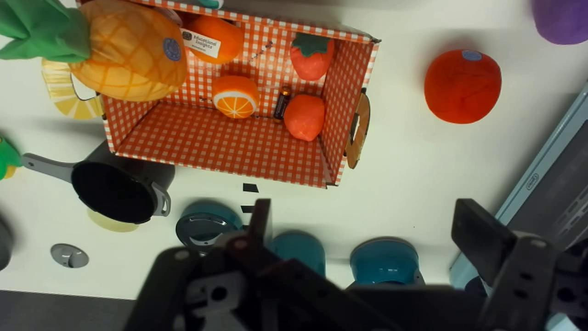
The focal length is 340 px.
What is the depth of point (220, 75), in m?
0.42
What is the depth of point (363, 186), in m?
0.53
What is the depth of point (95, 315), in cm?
122.7
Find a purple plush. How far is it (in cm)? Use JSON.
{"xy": [562, 20], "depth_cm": 31.6}
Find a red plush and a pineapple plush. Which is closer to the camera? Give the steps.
Red plush: at (462, 86), depth ≈ 34.7 cm
Pineapple plush: at (132, 50), depth ≈ 26.2 cm
Compare the depths: 26.2 < 34.7
Answer: pineapple plush
